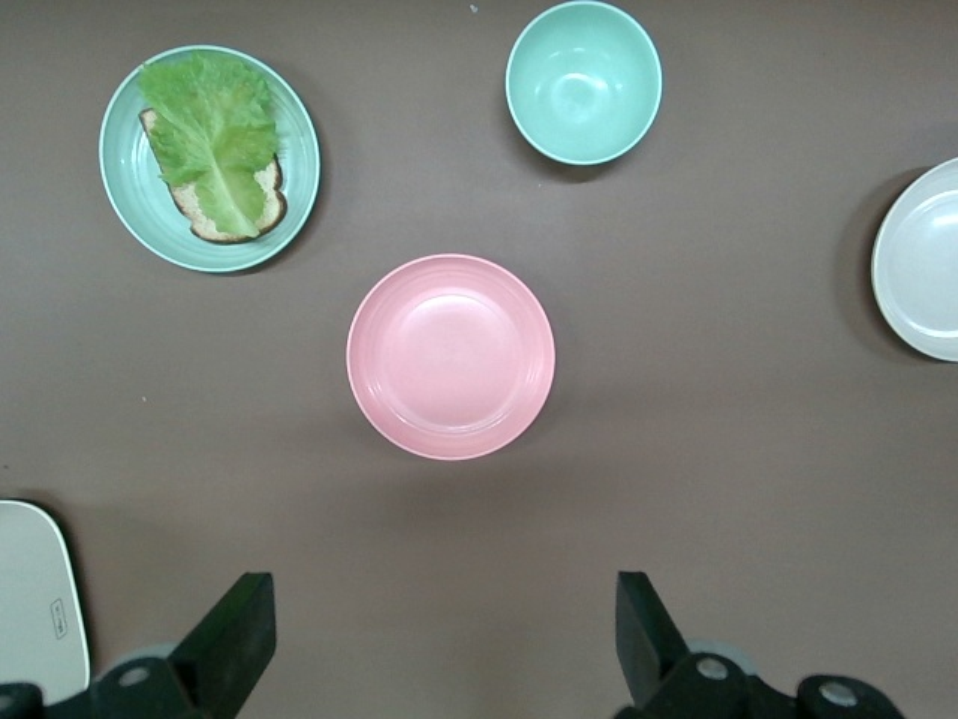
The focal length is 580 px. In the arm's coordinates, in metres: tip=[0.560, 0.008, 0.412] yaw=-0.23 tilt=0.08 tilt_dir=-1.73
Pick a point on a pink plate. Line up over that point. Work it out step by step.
Pink plate: pixel (451, 351)
Where the gripper would land: (471, 360)
Offset right in the image ≈ -0.019 m
Offset up in the image ≈ 0.009 m
Image right, in the arm's axes = (cos(yaw), sin(yaw)) = (cos(-0.23), sin(-0.23)) = (0.974, -0.228)
Image up, in the arm's axes = (-sin(yaw), cos(yaw)) = (0.228, 0.974)
Move = offset right * image right + offset up * image up = -0.019 * (0.974, -0.228) + 0.009 * (0.228, 0.974) = (-0.016, 0.013) m
New position = tip + move = (0.560, 0.008) + (-0.016, 0.013) = (0.544, 0.021) m
Length of the move = sqrt((-0.016)^2 + 0.013^2) = 0.021 m
Already lined up (within 0.02 m)? 0.021 >= 0.02, so no
